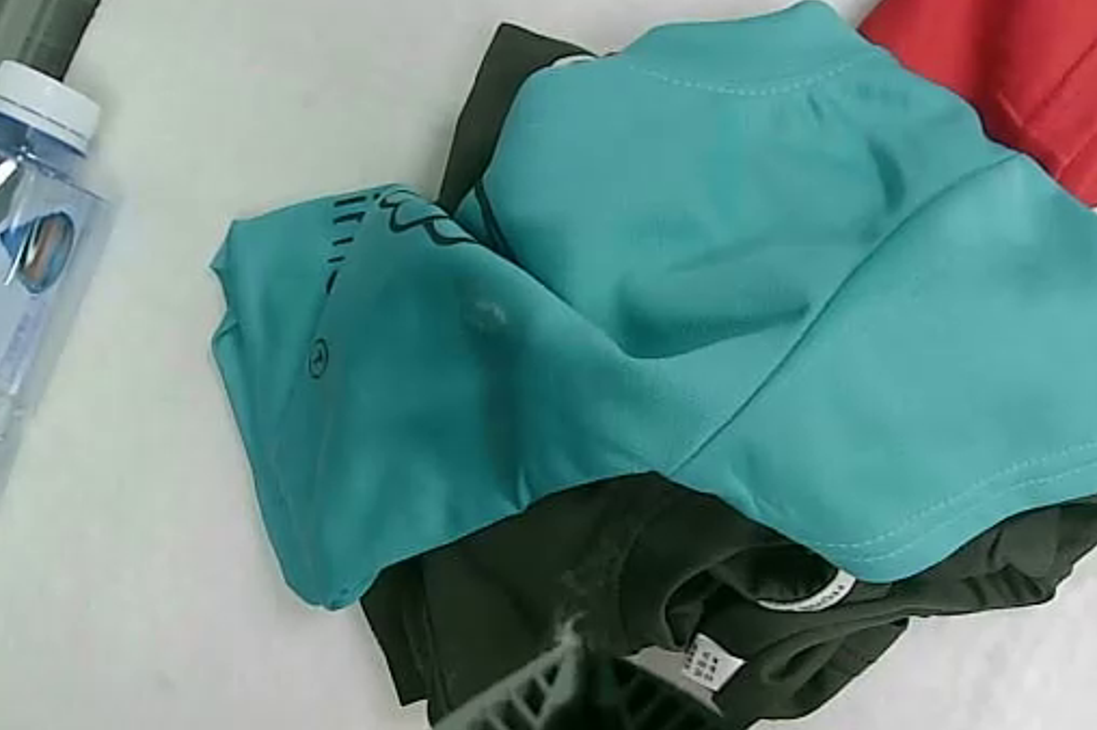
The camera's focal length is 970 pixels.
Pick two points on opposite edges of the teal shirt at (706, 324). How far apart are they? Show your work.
Physical span ~ 26.2 cm
Edges: (252, 459), (1088, 212)
Apparent span = sqrt((1088 - 252)**2 + (459 - 212)**2) = 872 px
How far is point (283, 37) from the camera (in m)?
0.348
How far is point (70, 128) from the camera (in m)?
0.331
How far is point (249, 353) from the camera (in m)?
0.330
